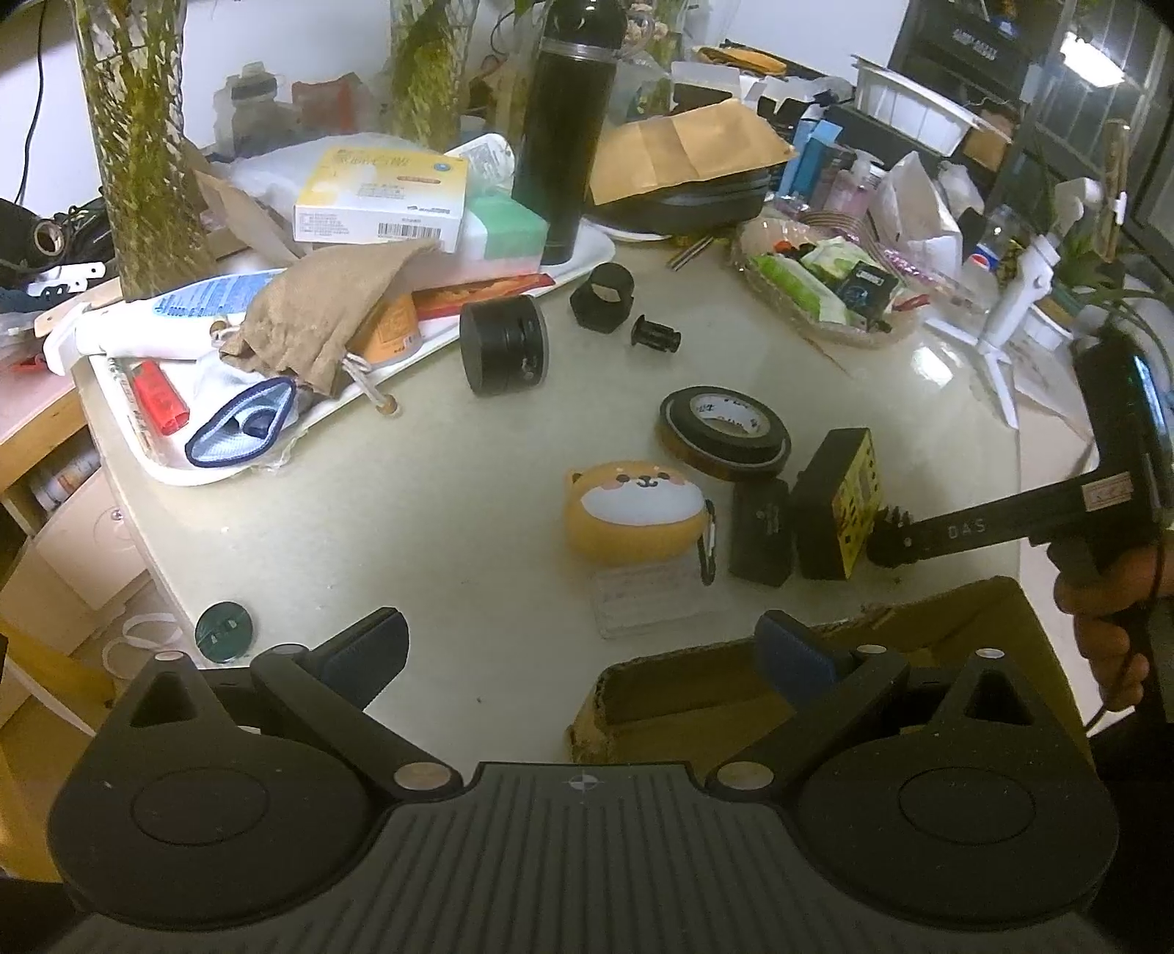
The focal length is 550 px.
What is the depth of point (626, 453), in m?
0.331
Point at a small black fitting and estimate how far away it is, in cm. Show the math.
Location: (654, 336)
Edges: (632, 328), (680, 340)
Size in pixels = √((680 − 632)² + (340 − 328)²) = 49 px
True size ≈ 3.7 cm
Depth = focal length × true size ÷ size in pixels = 550 × 3.7 ÷ 49 = 41.5 cm
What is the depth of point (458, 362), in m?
0.354
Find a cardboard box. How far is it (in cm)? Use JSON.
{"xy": [360, 197], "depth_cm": 29.4}
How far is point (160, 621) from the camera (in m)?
0.586
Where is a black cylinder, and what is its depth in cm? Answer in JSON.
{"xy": [585, 31], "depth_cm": 29.6}
